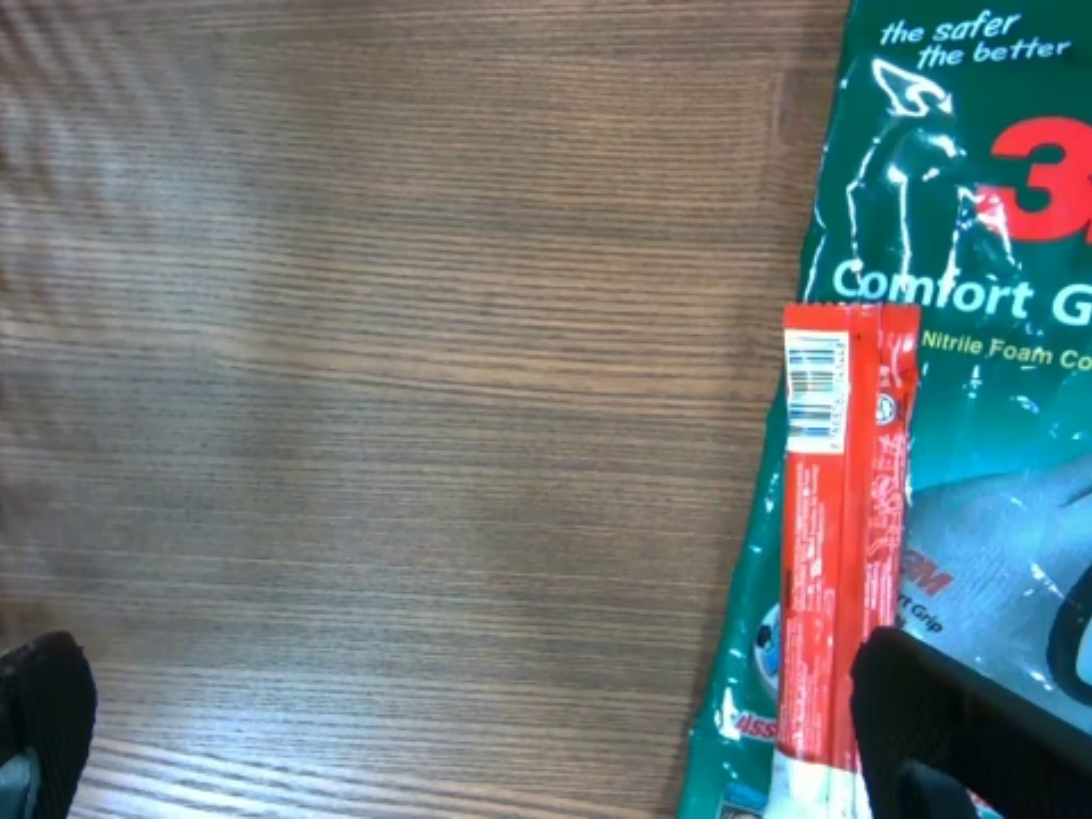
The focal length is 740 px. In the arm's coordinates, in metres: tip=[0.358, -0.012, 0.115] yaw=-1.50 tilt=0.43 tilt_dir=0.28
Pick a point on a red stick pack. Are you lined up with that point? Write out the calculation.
Red stick pack: at (851, 378)
Spot straight below the gripper: (514, 511)
Error right in the image ≈ 0.088 m
Error up in the image ≈ 0.040 m
Image right, in the arm's axes = (cos(yaw), sin(yaw)) = (cos(-1.50), sin(-1.50)) = (0.071, -0.997)
Image up, in the arm's axes = (-sin(yaw), cos(yaw)) = (0.997, 0.071)
Move = error right × image right + error up × image up = 0.088 × (0.071, -0.997) + 0.040 × (0.997, 0.071) = (0.046, -0.085) m
New position = tip + move = (0.358, -0.012) + (0.046, -0.085) = (0.404, -0.097) m
Distance to move = √(0.046² + (-0.085)²) = 0.097 m
Lined up (within 0.02 m)? 0.097 ≥ 0.02, so no
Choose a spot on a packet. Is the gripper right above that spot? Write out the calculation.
Packet: at (1008, 201)
Spot straight below the gripper: (514, 511)
Error right in the image ≈ 0.122 m
Error up in the image ≈ 0.085 m
Image right, in the arm's axes = (cos(yaw), sin(yaw)) = (cos(-1.50), sin(-1.50)) = (0.071, -0.997)
Image up, in the arm's axes = (-sin(yaw), cos(yaw)) = (0.997, 0.071)
Move = error right × image right + error up × image up = 0.122 × (0.071, -0.997) + 0.085 × (0.997, 0.071) = (0.093, -0.116) m
New position = tip + move = (0.358, -0.012) + (0.093, -0.116) = (0.451, -0.128) m
Distance to move = √(0.093² + (-0.116)²) = 0.149 m
Lined up (within 0.02 m)? 0.149 ≥ 0.02, so no
